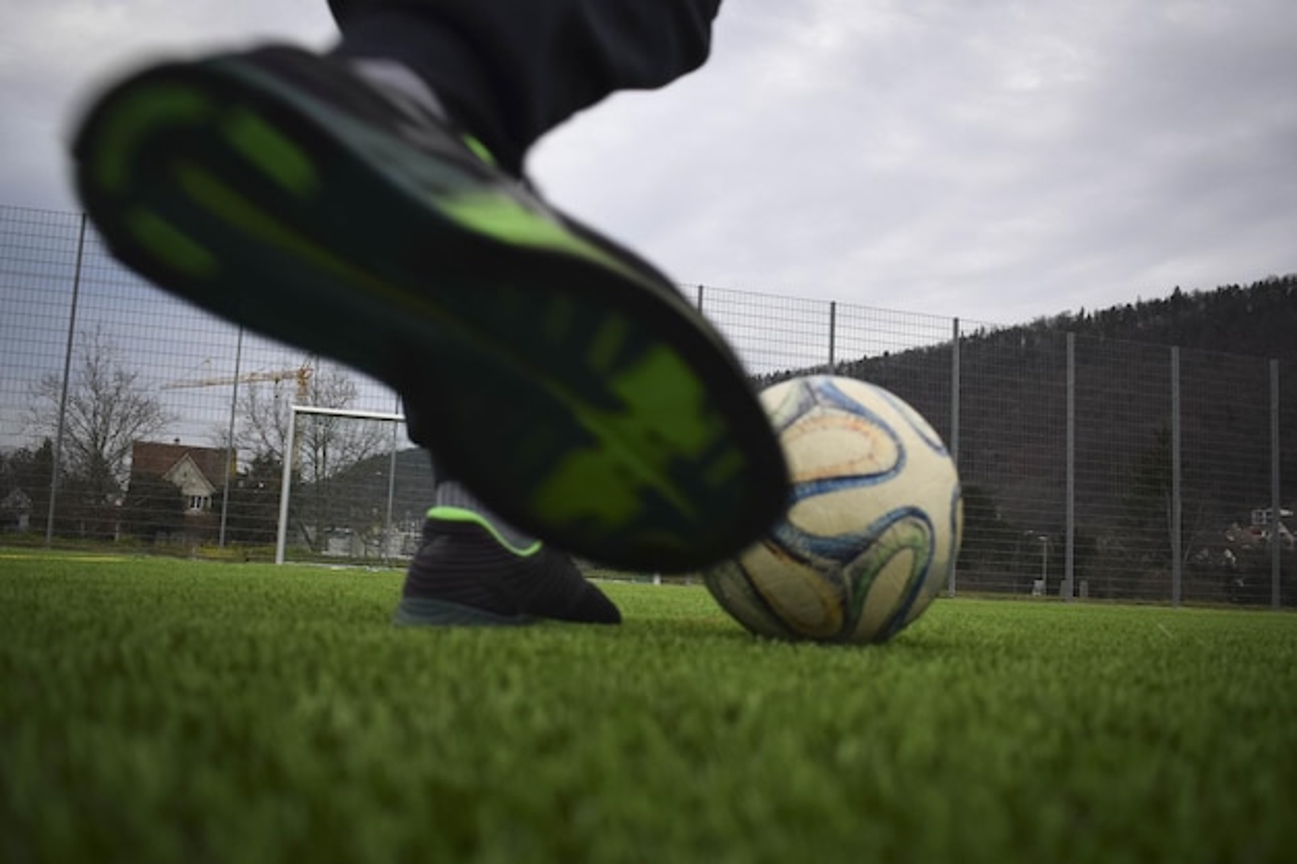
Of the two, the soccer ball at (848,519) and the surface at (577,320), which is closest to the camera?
surface at (577,320)

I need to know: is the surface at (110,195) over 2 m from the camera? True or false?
false

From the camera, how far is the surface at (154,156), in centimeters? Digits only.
98.4

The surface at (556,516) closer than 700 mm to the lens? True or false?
false

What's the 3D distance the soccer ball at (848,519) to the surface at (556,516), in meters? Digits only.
0.278

